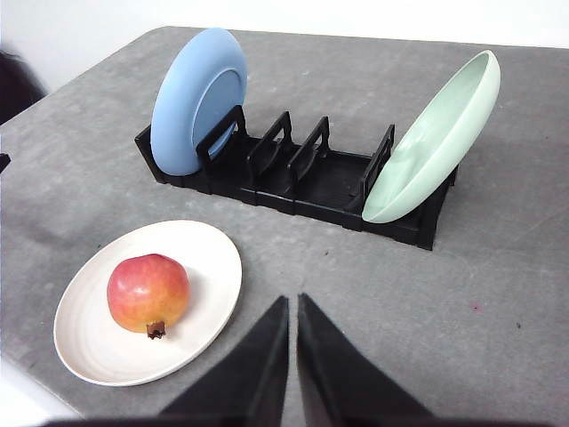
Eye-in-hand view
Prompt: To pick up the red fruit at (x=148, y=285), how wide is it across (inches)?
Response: Around 3.1 inches, I'd say.

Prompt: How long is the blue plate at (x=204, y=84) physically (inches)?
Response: I'd guess 7.2 inches.

